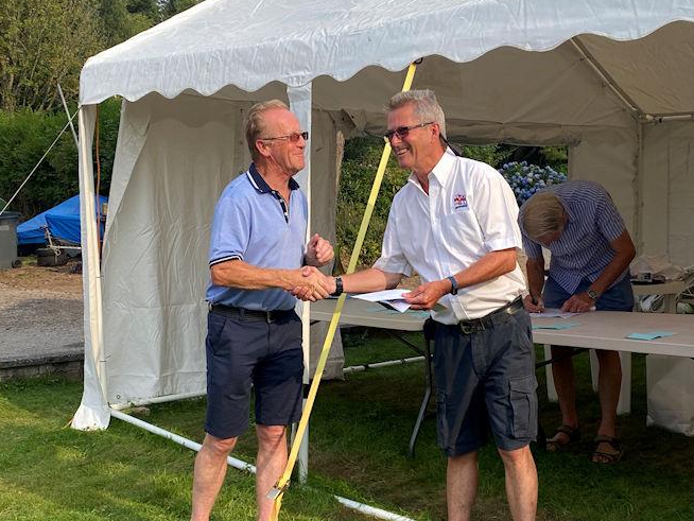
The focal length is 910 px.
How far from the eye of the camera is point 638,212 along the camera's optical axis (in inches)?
295

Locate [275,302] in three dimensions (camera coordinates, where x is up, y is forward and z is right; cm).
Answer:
(-15, 329, -26)

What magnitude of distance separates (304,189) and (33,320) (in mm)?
7066

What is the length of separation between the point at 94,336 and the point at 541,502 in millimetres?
2959

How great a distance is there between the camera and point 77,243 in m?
15.6

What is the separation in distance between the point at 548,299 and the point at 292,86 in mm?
1955

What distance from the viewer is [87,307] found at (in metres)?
5.60

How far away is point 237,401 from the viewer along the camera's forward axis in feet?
10.8

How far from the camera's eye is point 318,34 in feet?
13.1

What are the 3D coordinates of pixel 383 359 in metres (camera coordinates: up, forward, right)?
(-0.86, 7.82, 0.32)

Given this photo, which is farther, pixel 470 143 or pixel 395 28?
pixel 470 143

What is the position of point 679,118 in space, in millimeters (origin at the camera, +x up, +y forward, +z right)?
(1122, 7107, 2624)

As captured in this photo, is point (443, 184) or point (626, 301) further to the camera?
point (626, 301)

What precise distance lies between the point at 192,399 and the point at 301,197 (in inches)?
128

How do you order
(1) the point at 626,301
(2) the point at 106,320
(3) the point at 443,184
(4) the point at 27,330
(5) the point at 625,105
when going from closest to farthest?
(3) the point at 443,184
(1) the point at 626,301
(2) the point at 106,320
(5) the point at 625,105
(4) the point at 27,330

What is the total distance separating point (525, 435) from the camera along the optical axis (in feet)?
9.47

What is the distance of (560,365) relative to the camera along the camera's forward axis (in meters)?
5.00

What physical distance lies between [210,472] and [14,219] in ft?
43.0

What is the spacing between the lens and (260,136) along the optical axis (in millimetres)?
3202

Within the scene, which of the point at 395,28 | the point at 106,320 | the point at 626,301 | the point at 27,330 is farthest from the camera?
the point at 27,330

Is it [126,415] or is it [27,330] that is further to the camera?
[27,330]

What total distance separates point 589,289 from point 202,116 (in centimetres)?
283

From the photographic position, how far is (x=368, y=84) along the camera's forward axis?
611 cm
